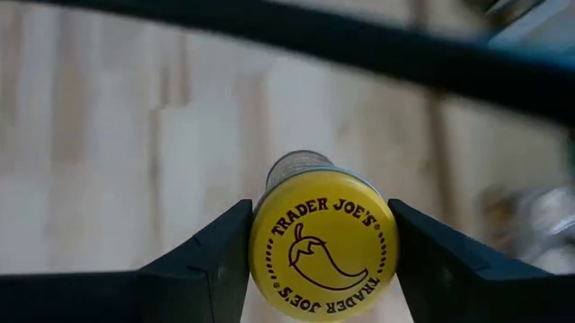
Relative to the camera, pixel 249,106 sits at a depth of 30.2 cm.
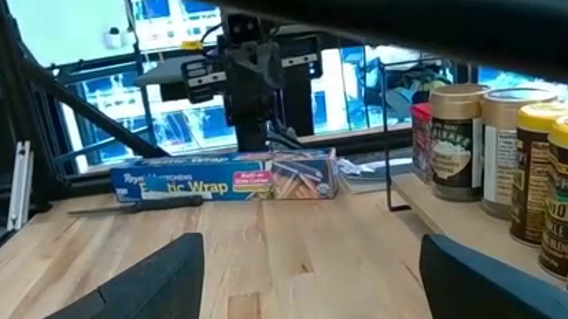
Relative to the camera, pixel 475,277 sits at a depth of 8.1 cm.
